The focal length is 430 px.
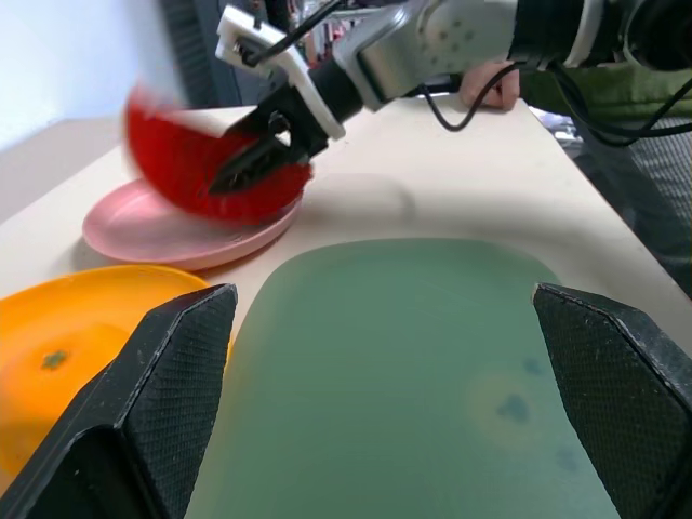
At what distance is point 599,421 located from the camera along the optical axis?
2.97 inches

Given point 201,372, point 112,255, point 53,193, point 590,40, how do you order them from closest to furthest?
1. point 201,372
2. point 590,40
3. point 112,255
4. point 53,193

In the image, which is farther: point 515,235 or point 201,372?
point 515,235

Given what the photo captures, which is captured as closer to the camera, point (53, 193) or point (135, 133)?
point (135, 133)

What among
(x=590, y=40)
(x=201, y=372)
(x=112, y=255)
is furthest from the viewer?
(x=112, y=255)

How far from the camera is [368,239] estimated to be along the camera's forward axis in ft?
1.139

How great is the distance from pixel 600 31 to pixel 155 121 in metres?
0.303

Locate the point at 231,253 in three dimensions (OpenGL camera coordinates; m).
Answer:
(-0.089, 0.007, -0.334)

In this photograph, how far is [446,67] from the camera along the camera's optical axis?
293 millimetres

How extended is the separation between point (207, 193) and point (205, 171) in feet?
0.062

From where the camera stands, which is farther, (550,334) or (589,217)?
(589,217)

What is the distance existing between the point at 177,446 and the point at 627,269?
1.053 feet

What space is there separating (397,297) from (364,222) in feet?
0.345

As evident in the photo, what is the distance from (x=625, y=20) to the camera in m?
0.256

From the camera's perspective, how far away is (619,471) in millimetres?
70

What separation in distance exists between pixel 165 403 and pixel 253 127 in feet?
0.958

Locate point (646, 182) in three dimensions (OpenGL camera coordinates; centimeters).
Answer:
(47.1, 12.5, -66.1)

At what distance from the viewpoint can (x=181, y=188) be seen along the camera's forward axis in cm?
34.3

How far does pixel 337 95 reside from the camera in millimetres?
307

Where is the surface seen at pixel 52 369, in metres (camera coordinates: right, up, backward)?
(-0.156, -0.057, -0.224)

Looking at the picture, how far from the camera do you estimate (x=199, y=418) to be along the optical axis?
7.6 centimetres

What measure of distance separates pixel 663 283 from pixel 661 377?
276mm

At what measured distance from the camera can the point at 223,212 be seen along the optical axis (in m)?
0.368
